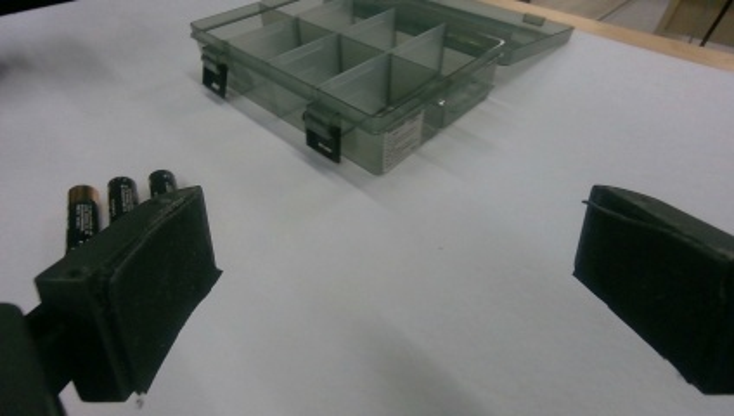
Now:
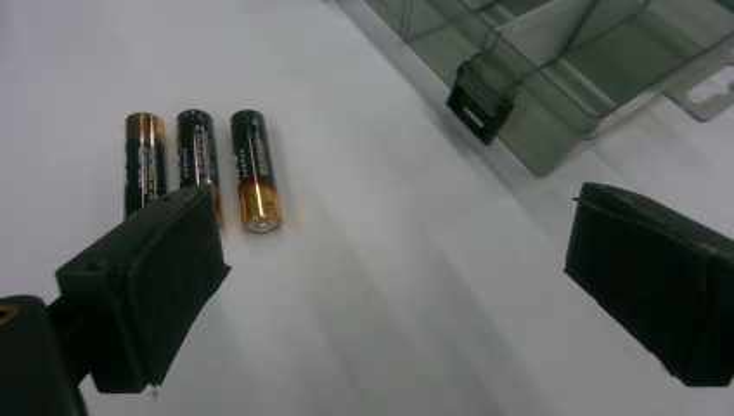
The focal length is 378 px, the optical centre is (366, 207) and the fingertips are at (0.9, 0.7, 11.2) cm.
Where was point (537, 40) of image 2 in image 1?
[358, 94]
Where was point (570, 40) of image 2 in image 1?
[388, 94]
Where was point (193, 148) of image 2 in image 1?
[120, 198]
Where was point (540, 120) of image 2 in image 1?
[365, 137]
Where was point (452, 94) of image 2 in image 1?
[307, 136]
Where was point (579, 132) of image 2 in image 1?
[376, 130]
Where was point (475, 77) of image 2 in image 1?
[312, 119]
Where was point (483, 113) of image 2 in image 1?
[325, 140]
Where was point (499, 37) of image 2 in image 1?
[320, 91]
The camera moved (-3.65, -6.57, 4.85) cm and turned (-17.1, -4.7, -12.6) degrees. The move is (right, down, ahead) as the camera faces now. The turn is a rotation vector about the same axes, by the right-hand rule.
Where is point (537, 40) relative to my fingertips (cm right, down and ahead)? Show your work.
Match in image 1: (358, 94)
Lens distortion: small
Corrected for the turn = (358, 94) rotated by (17.1, 4.7, 12.6) degrees = (433, -41)
Shift in x = 433 − 537 = -104 px
Pixels from centre = 433 − 366 = 67 px
Depth = (focal length × move right − pixels from centre × move ahead) / shift = (378 × (-3.65) − 67 × 4.85) / (-104) = (-1379.7 − 324.95) / (-104) = -1704.65 / (-104) = 16.4 cm
Right of the camera ≈ 7.5 cm
Down from the camera ≈ -7.3 cm
From the fingertips = (right, down, depth) − fingertips = (7.5, -7.3, 16.4) − (0.9, 0.7, 11.2) = (6.6, -8.0, 5.2) cm
Between the fingers? no
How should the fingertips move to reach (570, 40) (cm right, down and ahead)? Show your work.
Match in image 1: (388, 94)
Lens distortion: small
Corrected for the turn = (388, 94) rotated by (17.1, 4.7, 12.6) degrees = (467, -34)
Shift in x = 467 − 570 = -103 px
Pixels from centre = 467 − 366 = 101 px
Depth = (focal length × move right − pixels from centre × move ahead) / shift = (378 × (-3.65) − 101 × 4.85) / (-103) = (-1379.7 − 489.85) / (-103) = -1869.55 / (-103) = 18.2 cm
Right of the camera = (x − centre x) × depth / focal length = (570 − 366) × 18.2 / 378 = 9.8 cm
Down from the camera = (y − centre y) × depth / focal length = (40 − 207) × 18.2 / 378 = -8.0 cm
From the fingertips = (right, down, depth) − fingertips = (9.8, -8.0, 18.2) − (0.9, 0.7, 11.2) = (8.9, -8.7, 7.0) cm
Between the fingers? no
